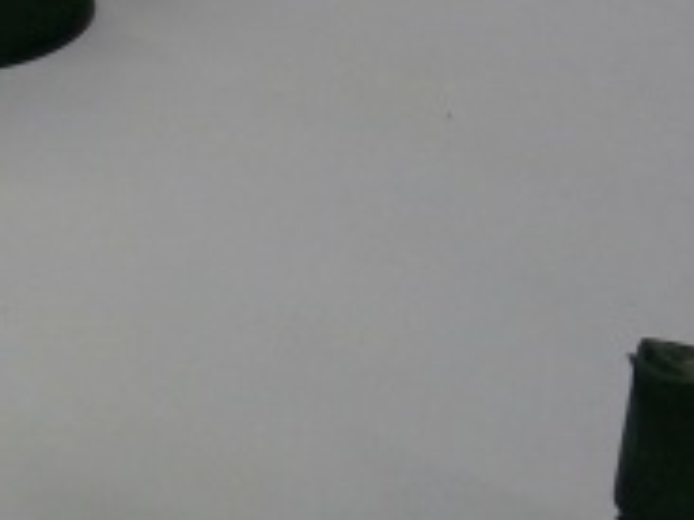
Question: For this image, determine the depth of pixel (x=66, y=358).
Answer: 192 millimeters

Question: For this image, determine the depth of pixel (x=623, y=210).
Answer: 248 millimeters

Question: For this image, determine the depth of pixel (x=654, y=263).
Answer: 232 millimeters

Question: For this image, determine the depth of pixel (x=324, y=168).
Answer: 255 millimeters

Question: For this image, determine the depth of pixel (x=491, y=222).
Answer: 241 millimeters

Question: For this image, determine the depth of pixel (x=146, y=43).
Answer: 304 millimeters

